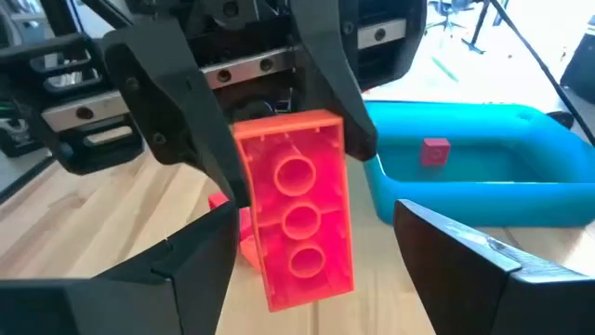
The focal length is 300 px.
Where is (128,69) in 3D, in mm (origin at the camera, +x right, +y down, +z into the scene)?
(-62, -36, 112)

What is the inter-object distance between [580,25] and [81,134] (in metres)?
4.21

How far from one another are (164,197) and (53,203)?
13.0 cm

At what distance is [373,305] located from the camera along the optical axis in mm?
260

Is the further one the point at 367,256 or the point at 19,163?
the point at 19,163

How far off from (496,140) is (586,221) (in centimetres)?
16.3

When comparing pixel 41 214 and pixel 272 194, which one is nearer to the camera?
pixel 272 194

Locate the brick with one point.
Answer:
(297, 219)

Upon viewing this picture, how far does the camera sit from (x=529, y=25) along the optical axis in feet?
10.97

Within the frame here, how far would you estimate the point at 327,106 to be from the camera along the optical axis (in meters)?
0.10

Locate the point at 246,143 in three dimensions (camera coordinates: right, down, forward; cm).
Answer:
(-1.4, -0.6, 8.8)

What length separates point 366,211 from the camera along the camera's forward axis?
35.3cm

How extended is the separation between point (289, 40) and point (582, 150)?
1.308 ft

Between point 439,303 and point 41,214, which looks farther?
point 41,214

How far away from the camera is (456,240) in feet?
0.25

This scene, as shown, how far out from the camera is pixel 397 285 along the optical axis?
0.903 ft

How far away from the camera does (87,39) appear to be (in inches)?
4.60

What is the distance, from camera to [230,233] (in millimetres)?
88
